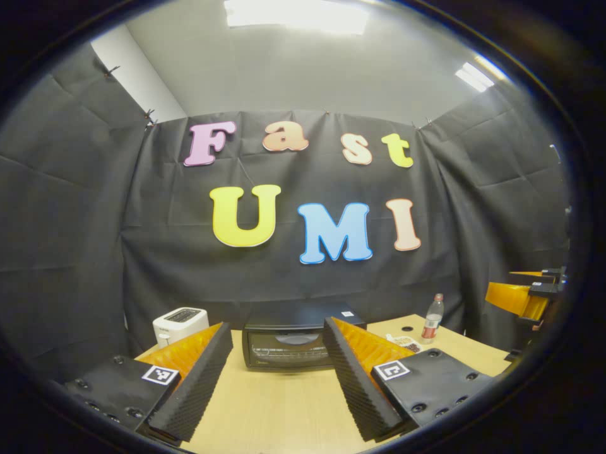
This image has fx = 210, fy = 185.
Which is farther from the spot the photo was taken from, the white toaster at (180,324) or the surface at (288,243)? surface at (288,243)
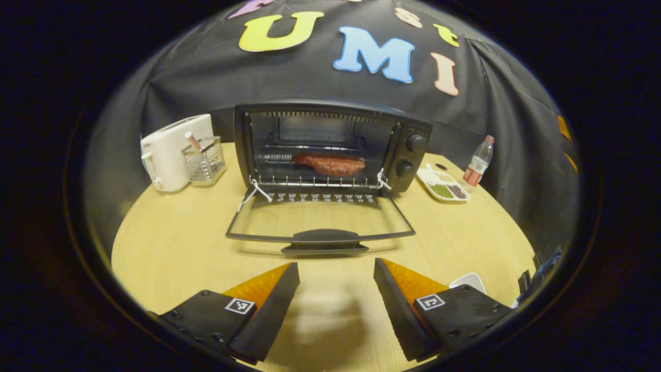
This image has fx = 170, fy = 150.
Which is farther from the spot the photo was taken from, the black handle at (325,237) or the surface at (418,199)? surface at (418,199)
